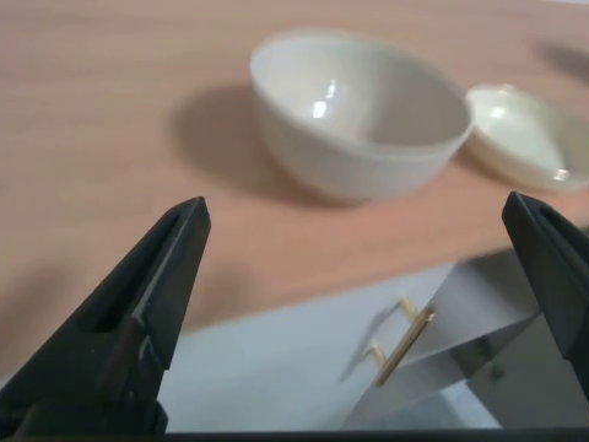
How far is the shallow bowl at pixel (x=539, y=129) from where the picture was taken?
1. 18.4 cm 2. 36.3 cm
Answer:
2
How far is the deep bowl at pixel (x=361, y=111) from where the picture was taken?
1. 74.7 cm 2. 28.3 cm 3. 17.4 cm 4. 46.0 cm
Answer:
2
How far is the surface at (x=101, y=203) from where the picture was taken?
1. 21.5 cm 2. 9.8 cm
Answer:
1
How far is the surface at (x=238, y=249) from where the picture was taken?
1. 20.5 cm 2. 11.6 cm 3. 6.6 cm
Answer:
1
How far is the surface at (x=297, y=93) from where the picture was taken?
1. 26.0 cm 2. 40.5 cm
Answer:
1
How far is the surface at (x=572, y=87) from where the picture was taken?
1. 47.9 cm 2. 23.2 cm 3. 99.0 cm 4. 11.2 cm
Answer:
1
